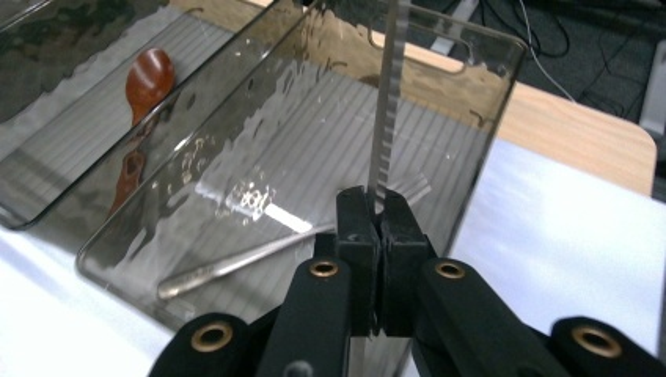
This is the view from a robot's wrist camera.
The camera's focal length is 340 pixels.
Which sits closer to the camera, the fork @ (x=291, y=242) or pixel (x=349, y=68), in this frame?
=> The fork @ (x=291, y=242)
What depth does the camera see the bin @ (x=472, y=40) at?
=> 0.247m
Any idea how far pixel (x=215, y=200) is from the fork @ (x=291, y=242)?
=> 0.063m
Give me the depth of pixel (x=52, y=184).
=> 0.264m
How far does pixel (x=140, y=104) lie from the point of view of this shot?
=> 0.287m
In this picture, how far from the camera is pixel (x=316, y=68)?
=> 0.301m
How much distance separates the camera from pixel (x=215, y=200)?
=> 0.247m
